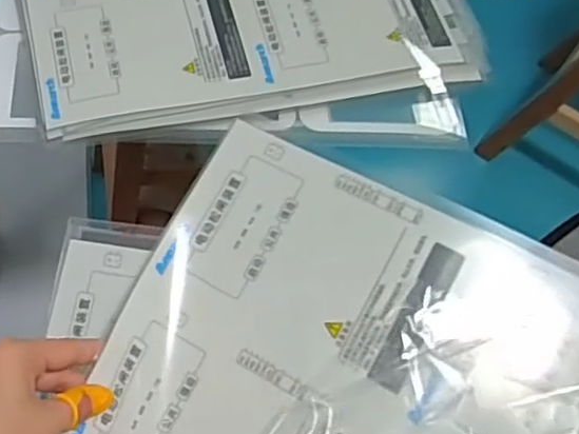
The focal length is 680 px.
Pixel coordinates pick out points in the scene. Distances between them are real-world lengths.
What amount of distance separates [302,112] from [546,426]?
29.8 centimetres

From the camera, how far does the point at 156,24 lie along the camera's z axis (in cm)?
58.3

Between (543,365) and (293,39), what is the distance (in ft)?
1.066

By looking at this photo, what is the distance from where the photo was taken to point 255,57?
588 mm

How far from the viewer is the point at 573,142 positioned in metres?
1.291

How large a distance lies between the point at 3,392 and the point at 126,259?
15.4 cm

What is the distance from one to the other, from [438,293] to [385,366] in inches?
2.27

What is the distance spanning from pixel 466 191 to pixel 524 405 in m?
0.917

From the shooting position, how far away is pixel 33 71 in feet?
1.812

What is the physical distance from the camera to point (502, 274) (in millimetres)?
464

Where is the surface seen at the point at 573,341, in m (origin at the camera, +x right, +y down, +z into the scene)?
(0.164, 0.073, 0.451)

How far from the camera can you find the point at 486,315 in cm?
45.6

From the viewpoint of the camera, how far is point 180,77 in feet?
1.866

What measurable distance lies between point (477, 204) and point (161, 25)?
86.1 centimetres

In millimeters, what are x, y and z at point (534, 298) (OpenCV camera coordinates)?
(146, 49, 460)

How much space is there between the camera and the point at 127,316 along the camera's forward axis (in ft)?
1.435

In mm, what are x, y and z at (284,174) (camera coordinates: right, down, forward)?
(-6, -31, 490)

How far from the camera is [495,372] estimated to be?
1.463ft
